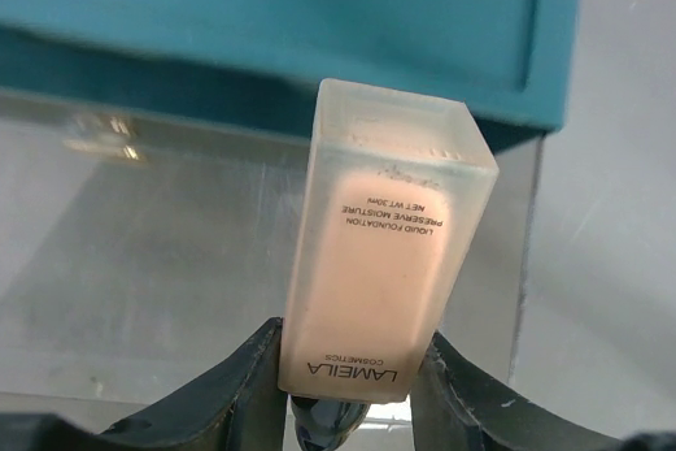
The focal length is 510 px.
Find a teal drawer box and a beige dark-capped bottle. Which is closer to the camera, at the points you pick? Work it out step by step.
Teal drawer box: pixel (249, 17), depth ≈ 14.1 cm
Beige dark-capped bottle: pixel (384, 246), depth ≈ 9.8 cm
Depths: 9.8 < 14.1
Closer: beige dark-capped bottle
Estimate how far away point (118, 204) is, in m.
0.282
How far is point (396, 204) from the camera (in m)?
0.093
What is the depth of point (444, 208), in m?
0.094
